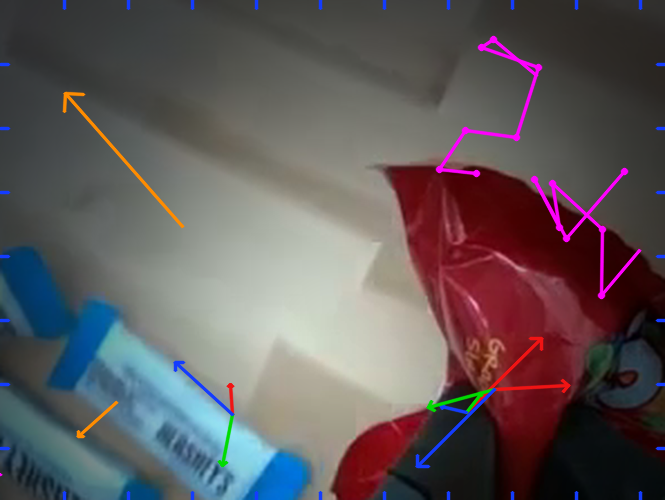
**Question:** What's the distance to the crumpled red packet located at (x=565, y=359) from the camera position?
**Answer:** ~8.9 cm

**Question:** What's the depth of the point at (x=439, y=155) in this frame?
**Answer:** ~21.4 cm

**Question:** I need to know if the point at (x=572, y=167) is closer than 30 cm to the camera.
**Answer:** yep

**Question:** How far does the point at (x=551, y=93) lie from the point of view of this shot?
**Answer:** ~20.0 cm

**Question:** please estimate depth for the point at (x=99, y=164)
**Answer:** ~26.6 cm

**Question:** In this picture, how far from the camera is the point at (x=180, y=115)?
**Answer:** ~25.2 cm

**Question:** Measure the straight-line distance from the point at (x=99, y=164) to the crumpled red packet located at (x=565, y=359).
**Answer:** ~21.0 cm

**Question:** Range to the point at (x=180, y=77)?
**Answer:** ~25.1 cm

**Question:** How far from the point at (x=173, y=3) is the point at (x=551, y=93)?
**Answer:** ~12.7 cm

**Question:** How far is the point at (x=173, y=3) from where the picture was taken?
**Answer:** ~25.2 cm

